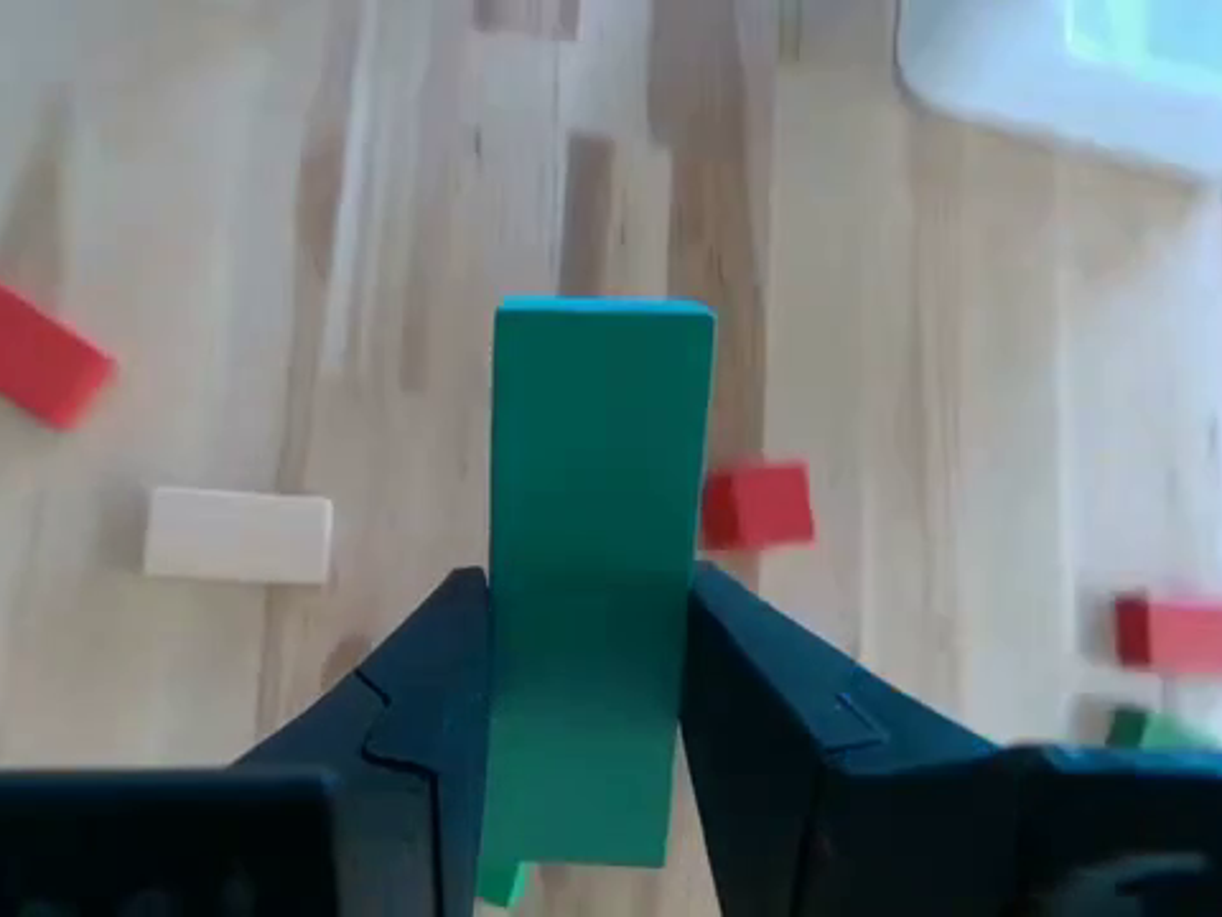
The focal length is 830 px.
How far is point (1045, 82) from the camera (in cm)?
33.0
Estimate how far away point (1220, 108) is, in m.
0.33
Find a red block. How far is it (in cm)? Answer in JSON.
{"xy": [6, 342], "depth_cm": 27.7}
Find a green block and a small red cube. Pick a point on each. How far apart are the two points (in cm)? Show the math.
Green block: at (599, 357), depth: about 9.0 cm
Small red cube: at (757, 495), depth: about 29.5 cm
Offset across the image: about 8.4 cm
Depth offset = 29.5 - 9.0 = 20.5 cm
Distance = sqrt(offset across the image^2 + depth offset^2) = sqrt(8.4^2 + 20.5^2) = 22.2 cm
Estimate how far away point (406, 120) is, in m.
0.33
